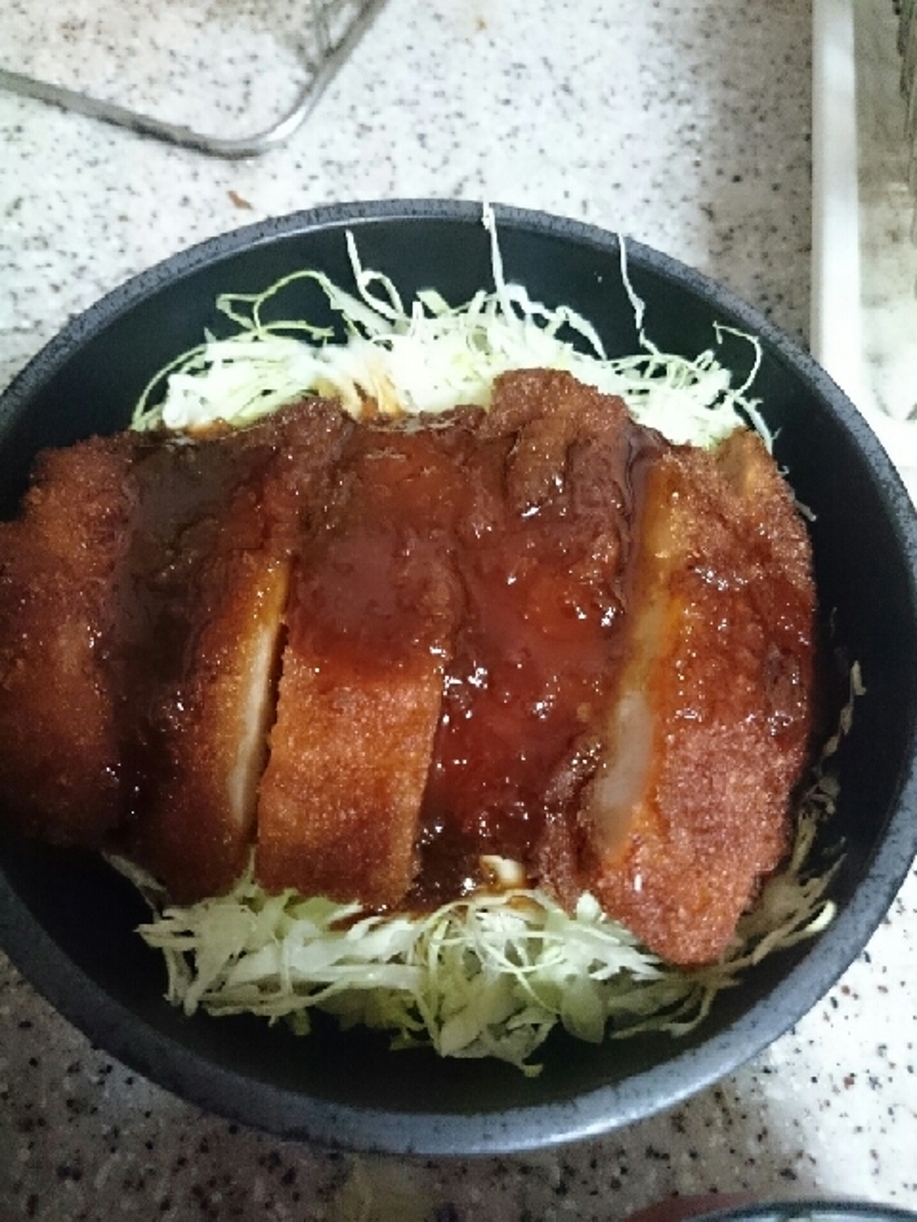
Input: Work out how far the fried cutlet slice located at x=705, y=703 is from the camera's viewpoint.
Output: 29.6cm
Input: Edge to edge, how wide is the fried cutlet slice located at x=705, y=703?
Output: 3.3cm
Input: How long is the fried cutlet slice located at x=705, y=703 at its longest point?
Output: 9.2cm
